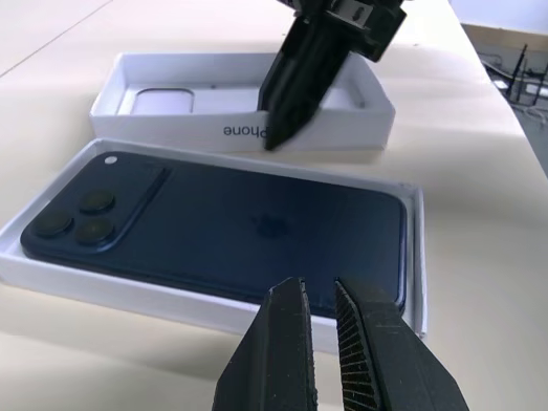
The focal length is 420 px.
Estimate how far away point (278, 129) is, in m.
0.24
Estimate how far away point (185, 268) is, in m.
0.16
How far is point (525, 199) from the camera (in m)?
0.24
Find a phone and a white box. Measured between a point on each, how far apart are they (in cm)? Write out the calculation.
Phone: at (170, 203), depth ≈ 18.8 cm
White box: at (191, 102), depth ≈ 30.1 cm
Gap in the image plane ≈ 8.9 cm
Depth gap = 30.1 − 18.8 = 11.3 cm
Distance = √(gap in the image plane² + depth gap²) = √(8.9² + 11.3²) = 14.4 cm
